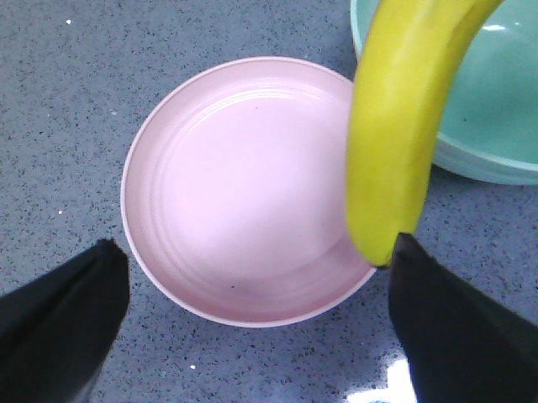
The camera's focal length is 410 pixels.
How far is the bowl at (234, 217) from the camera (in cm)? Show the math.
Real span ≈ 19.6 cm
Edges: (227, 63), (258, 327)
Span in the image = √((258 - 227)² + (327 - 63)²) = 266 px
Depth = focal length · real span / span in the image = 410 · 19.6 / 266 = 30.2 cm
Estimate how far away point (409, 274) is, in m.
0.095
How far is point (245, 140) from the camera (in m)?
0.322
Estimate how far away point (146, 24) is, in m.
0.383
